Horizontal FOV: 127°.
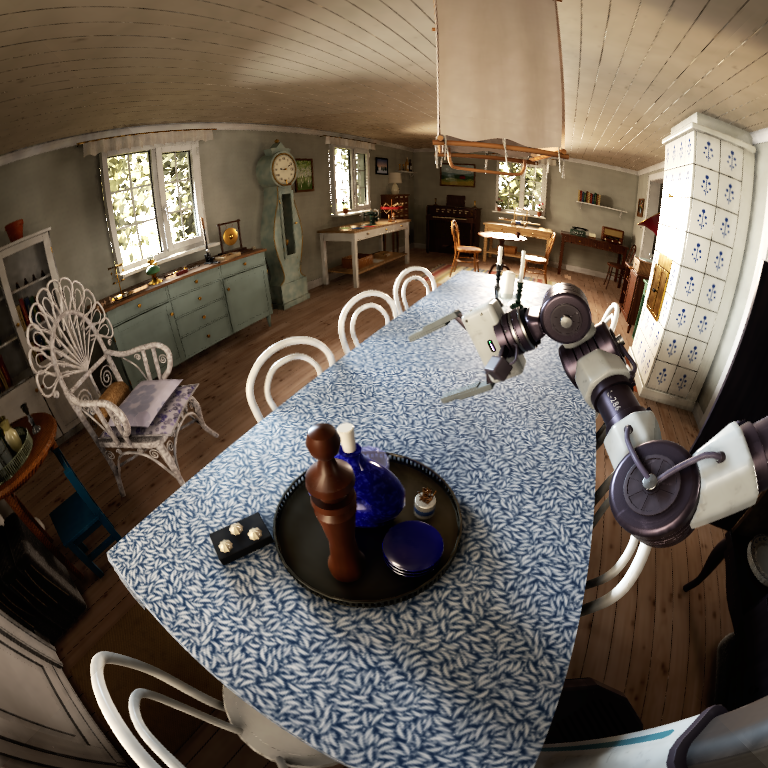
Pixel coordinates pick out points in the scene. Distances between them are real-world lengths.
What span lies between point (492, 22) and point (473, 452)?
1.22 metres

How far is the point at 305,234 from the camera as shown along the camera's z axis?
4.25 metres

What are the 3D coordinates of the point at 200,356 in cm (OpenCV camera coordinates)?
(-176.1, -26.4, 299.7)

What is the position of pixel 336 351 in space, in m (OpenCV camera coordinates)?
(-0.412, -0.282, 2.976)

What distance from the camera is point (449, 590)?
0.52 meters

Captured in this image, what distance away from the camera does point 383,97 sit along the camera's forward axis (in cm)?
237.4

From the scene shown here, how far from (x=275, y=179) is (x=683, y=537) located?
4073 mm

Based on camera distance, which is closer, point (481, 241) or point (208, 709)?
point (208, 709)

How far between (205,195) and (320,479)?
3512mm

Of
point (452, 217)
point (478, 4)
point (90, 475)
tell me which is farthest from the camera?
point (452, 217)

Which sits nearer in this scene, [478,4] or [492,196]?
[478,4]

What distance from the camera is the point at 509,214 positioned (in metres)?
6.00

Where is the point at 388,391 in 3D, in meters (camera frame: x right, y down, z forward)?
(0.014, 0.023, 1.050)

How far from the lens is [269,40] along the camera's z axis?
1065 mm

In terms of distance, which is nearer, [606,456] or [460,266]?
[606,456]

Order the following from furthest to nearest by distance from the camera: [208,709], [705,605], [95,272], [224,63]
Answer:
[95,272] → [224,63] → [705,605] → [208,709]

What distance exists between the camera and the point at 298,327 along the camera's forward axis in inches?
136.72

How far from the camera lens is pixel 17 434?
0.84 meters

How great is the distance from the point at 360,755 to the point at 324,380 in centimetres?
99.8

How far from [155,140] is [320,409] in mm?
3001

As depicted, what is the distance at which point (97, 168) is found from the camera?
1702 mm

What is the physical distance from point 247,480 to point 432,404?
545 mm

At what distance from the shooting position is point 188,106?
5.847 feet
